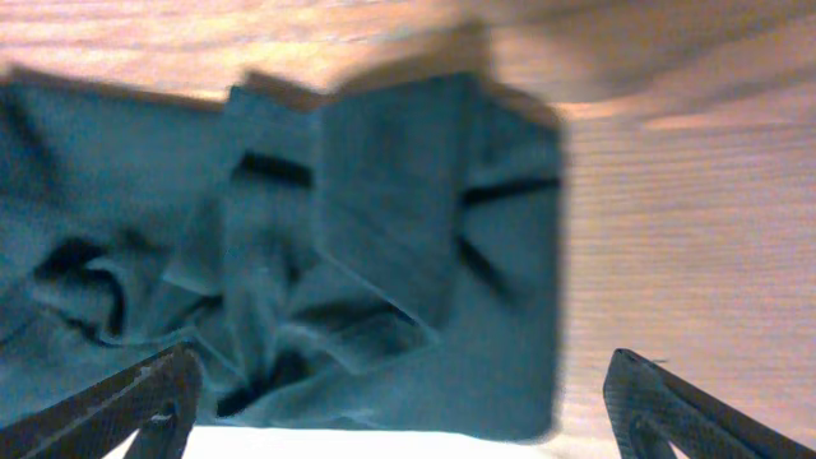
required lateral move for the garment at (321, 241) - left
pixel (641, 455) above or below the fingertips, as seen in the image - below
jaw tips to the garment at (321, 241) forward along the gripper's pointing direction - 0.092 m
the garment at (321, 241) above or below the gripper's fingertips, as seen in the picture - above
